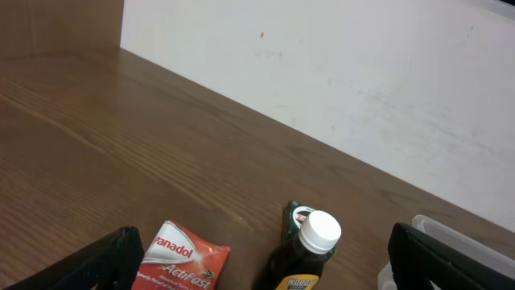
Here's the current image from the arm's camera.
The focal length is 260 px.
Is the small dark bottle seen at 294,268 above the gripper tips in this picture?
No.
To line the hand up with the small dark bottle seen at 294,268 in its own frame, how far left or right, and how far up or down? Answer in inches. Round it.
You'd move 1 in right and 5 in down.
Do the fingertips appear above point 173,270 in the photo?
Yes.
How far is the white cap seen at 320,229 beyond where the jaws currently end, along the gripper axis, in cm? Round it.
Roughly 8 cm.
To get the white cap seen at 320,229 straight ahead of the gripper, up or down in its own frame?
It's down.
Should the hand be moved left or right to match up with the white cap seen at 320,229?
Right!
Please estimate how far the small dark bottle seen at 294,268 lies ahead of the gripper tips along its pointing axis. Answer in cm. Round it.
Close to 8 cm.
